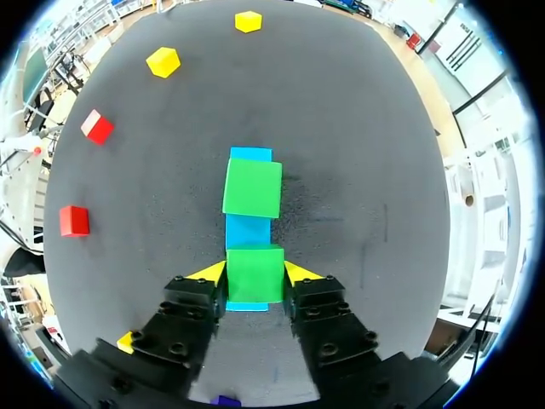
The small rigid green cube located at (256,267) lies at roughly 3.5 in from the camera.
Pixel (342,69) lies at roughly 7.5 in from the camera.
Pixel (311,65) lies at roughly 7.3 in from the camera.
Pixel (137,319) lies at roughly 4.8 in from the camera.
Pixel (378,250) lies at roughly 5.9 in from the camera.
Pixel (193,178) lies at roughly 5.9 in from the camera.
